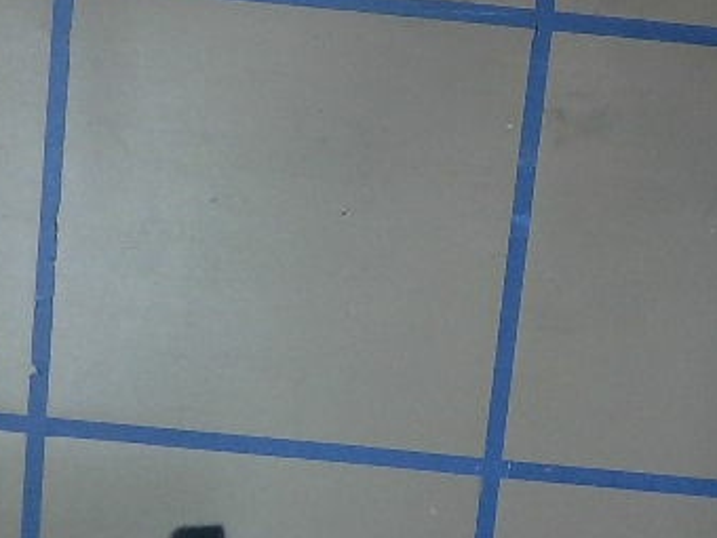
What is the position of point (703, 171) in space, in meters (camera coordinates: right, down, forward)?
(0.178, -0.050, 0.489)

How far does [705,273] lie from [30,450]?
1.222 feet

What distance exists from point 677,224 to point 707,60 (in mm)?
86

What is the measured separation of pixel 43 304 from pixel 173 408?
0.088 meters

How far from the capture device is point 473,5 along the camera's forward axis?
1.586ft

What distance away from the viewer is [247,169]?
1.678ft

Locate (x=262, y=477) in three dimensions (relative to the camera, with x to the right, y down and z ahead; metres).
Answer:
(-0.051, 0.112, 0.545)

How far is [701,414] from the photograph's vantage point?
51.6cm

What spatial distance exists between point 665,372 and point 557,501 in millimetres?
91

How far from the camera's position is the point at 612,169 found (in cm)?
49.4

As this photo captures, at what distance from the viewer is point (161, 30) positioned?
501 millimetres

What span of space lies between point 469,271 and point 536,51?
0.120 m

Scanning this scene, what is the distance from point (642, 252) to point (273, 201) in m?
0.195

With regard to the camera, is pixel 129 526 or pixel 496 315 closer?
pixel 496 315

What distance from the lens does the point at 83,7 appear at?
502 mm

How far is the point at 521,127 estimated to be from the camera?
19.44 inches

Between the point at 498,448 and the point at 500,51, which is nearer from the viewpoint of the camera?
the point at 500,51

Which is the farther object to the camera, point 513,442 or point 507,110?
point 513,442

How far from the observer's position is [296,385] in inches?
20.98

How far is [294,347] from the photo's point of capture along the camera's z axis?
529 mm

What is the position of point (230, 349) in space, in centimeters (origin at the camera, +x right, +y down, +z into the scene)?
(-6.7, 4.2, 53.2)
